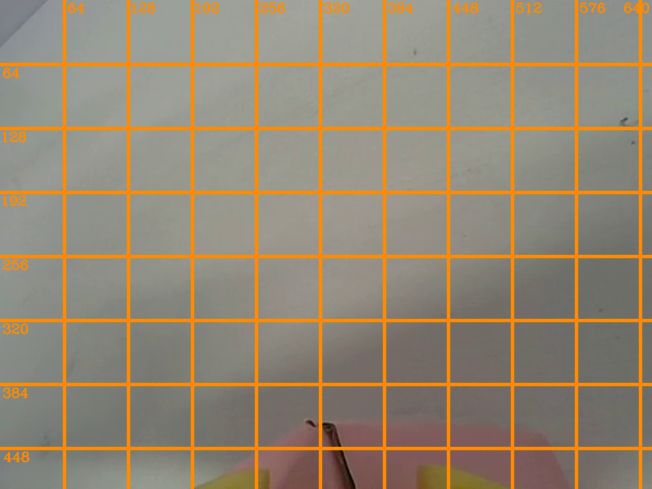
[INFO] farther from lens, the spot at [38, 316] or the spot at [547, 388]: spot at [38, 316]
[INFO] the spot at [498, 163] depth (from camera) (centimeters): 20
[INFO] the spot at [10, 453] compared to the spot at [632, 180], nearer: spot at [632, 180]
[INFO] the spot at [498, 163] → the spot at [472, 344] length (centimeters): 6
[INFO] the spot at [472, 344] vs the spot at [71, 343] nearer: spot at [472, 344]
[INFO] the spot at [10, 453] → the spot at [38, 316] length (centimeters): 10
